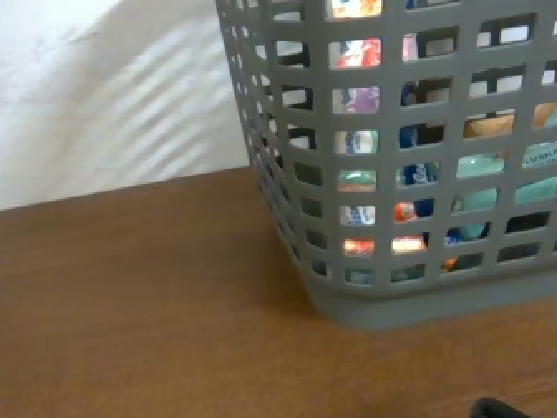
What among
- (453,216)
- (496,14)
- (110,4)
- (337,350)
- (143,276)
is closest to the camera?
(496,14)

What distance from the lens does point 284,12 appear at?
0.882 ft

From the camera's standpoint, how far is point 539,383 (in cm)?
32.5

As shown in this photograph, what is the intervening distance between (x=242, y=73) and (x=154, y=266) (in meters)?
0.183

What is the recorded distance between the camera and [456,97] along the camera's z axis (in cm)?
27.9

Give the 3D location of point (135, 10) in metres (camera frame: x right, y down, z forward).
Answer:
(-0.144, -0.197, 0.532)

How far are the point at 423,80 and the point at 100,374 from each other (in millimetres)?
265

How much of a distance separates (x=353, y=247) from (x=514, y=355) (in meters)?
0.121

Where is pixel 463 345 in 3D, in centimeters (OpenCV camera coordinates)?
(11.5, 8.7, 35.5)

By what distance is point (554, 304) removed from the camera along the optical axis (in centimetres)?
38.8

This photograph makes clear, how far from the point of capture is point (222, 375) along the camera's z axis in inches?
13.38

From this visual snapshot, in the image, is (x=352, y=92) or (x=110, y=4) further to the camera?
(x=110, y=4)

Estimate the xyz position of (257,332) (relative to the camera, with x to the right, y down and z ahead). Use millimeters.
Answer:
(-15, 87, 375)

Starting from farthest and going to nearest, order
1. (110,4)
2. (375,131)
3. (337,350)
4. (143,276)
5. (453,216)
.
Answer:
(110,4), (143,276), (337,350), (453,216), (375,131)

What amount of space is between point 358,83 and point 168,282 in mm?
243

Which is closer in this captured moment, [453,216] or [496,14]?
[496,14]

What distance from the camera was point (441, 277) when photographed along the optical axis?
1.140ft

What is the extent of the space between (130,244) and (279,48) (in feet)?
0.795

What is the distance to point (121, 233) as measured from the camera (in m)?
0.516

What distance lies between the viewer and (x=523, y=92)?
0.938 feet

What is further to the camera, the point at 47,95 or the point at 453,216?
the point at 47,95

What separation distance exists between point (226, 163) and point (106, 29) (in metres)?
0.195

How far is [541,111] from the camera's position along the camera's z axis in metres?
0.306
